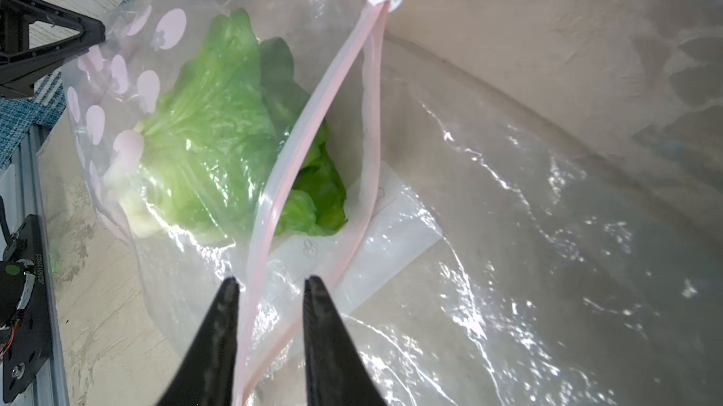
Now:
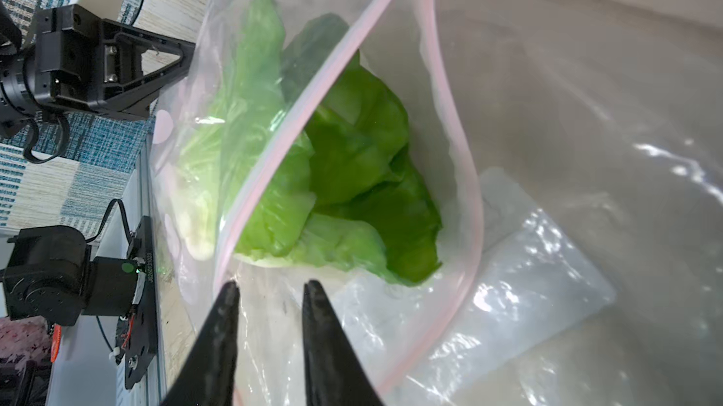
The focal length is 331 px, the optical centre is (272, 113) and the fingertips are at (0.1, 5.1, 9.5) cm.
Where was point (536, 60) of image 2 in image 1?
[412, 93]
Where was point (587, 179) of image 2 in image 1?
[434, 168]
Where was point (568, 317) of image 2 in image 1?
[420, 249]
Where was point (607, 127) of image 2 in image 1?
[446, 138]
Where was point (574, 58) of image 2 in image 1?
[432, 94]
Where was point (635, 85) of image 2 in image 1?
[461, 115]
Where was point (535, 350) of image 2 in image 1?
[403, 273]
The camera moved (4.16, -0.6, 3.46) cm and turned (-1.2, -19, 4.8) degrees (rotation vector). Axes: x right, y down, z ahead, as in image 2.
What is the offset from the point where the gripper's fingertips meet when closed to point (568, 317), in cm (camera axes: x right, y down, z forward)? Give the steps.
Match in image 1: (420, 249)
Lens distortion: small
Without the rotation = (420, 249) rotated by (1.2, 19, -4.8) degrees = (594, 253)
Disparity in y = 253 - 317 = -64 px
Pixels from centre = 253 - 113 = 140 px
Depth = (focal length * move down - pixels from centre * move ahead) / disparity = (331 * (-0.6) - 140 * 3.46) / (-64) = (-198.6 - 484.4) / (-64) = -683 / (-64) = 10.7 cm
Right of the camera: about 9.6 cm
Down from the camera: about 6.2 cm
From the fingertips = (right, down, depth) - fingertips = (9.6, 6.2, 10.7) - (0.1, 5.1, 9.5) = (9.5, 1.1, 1.2) cm
Between the fingers? no
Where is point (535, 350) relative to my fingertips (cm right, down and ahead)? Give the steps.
Match in image 1: (403, 273)
Lens distortion: small
Without the rotation = (403, 273) rotated by (1.2, 19, -4.8) degrees = (570, 281)
Disparity in y = 281 - 350 = -69 px
Pixels from centre = 281 - 113 = 168 px
Depth = (focal length * move down - pixels from centre * move ahead) / disparity = (331 * (-0.6) - 168 * 3.46) / (-69) = (-198.6 - 581.28) / (-69) = -779.88 / (-69) = 11.3 cm
Right of the camera: about 9.1 cm
Down from the camera: about 7.6 cm
From the fingertips = (right, down, depth) - fingertips = (9.1, 7.6, 11.3) - (0.1, 5.1, 9.5) = (9.0, 2.5, 1.8) cm
Between the fingers? no
